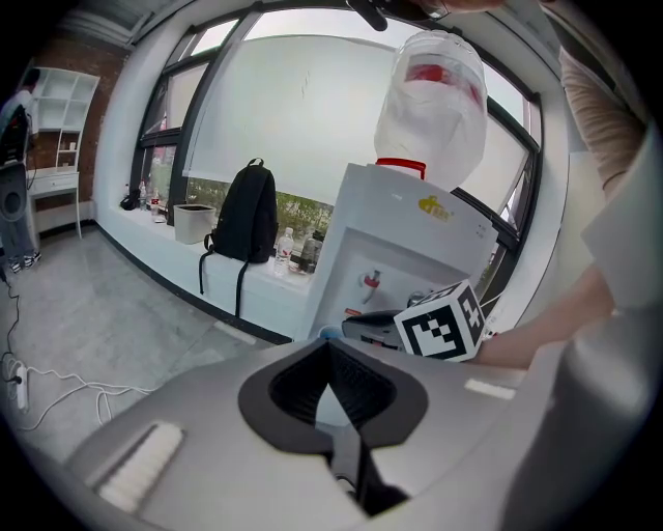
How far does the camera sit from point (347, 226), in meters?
Approx. 0.240m
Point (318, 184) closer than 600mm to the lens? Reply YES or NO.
NO
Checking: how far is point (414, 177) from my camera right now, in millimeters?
Approx. 201mm
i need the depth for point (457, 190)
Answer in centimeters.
Approx. 70.3cm
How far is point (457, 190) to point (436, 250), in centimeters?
Approx. 83.7cm
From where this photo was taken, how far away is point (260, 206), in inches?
Approx. 27.1in
